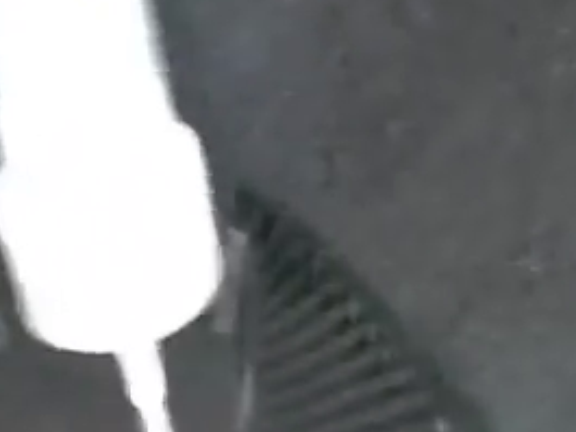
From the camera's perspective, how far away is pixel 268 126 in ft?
0.398

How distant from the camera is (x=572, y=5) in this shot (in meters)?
0.127

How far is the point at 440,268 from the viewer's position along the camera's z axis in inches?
5.68

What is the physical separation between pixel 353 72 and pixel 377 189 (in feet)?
0.060

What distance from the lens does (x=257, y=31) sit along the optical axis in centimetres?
11.4

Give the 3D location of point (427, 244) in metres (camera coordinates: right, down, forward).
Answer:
(0.019, 0.004, 0.141)

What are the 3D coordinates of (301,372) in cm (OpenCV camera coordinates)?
(0.1, 1.6, 10.3)

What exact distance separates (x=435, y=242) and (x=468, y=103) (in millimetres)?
21

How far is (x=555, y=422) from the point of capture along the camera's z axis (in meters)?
0.171

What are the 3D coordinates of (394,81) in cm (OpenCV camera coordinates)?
(1.3, -1.7, 12.4)

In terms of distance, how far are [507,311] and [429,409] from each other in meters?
0.060

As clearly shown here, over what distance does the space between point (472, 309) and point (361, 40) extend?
5.0cm

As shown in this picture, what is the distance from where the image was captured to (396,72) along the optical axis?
0.405 feet

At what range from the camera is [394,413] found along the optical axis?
9.7cm

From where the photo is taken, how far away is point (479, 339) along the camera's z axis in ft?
0.507

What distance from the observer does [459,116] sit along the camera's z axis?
131 millimetres
